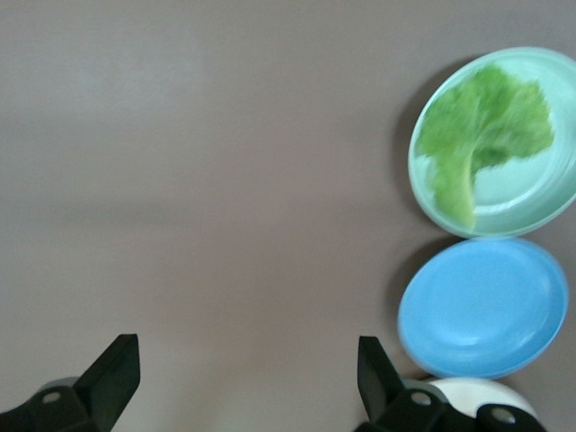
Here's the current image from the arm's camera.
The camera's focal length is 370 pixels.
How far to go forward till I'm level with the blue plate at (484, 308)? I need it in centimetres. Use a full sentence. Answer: The along-axis distance from the fingertips to the blue plate at (484, 308) works out to 30.1 centimetres.
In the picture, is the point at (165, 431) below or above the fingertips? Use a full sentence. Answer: In the picture, the point at (165, 431) is below the fingertips.
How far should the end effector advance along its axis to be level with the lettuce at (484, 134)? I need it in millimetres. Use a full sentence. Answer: Along the tool axis, the lettuce at (484, 134) sits beyond the tool tip by 240 millimetres.
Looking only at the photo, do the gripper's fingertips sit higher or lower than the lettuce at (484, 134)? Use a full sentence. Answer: In the photo, the gripper's fingertips appear lower than the lettuce at (484, 134).
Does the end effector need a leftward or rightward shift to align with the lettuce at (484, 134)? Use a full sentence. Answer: The lettuce at (484, 134) is positioned to the gripper's right.
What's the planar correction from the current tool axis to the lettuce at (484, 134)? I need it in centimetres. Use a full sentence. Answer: The in-plane displacement from the gripper axis to the lettuce at (484, 134) amounts to 23.5 centimetres right and 12.8 centimetres up.
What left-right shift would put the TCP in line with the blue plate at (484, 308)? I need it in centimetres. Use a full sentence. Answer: To line the gripper up with the blue plate at (484, 308), it needs to move 28.1 centimetres right.
